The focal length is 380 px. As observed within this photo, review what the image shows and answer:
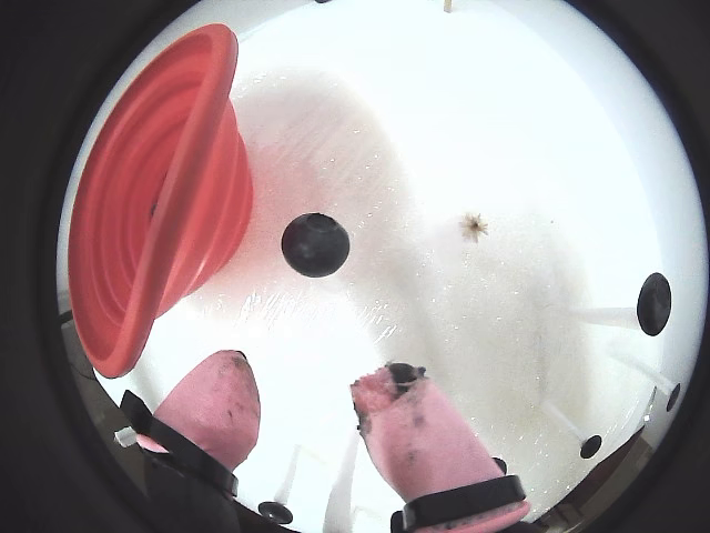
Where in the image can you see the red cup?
(155,210)

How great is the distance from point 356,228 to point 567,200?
8.6 cm

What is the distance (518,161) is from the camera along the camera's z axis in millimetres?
155

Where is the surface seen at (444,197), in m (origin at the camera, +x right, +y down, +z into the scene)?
(0.048, -0.038, 0.155)

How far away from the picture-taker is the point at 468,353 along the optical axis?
157mm

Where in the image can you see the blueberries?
[315,243]

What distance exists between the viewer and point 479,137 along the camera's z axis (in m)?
0.15

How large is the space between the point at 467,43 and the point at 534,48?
0.03 metres

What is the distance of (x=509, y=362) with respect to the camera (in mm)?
158

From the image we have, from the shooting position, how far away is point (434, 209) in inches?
6.09

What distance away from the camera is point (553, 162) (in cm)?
15.5

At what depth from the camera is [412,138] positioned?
0.15 m

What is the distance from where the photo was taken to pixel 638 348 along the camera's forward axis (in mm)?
155

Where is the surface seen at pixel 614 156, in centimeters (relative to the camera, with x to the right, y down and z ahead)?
(11.7, -5.5, 15.5)

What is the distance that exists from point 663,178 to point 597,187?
27mm

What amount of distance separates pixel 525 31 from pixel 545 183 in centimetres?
6.0
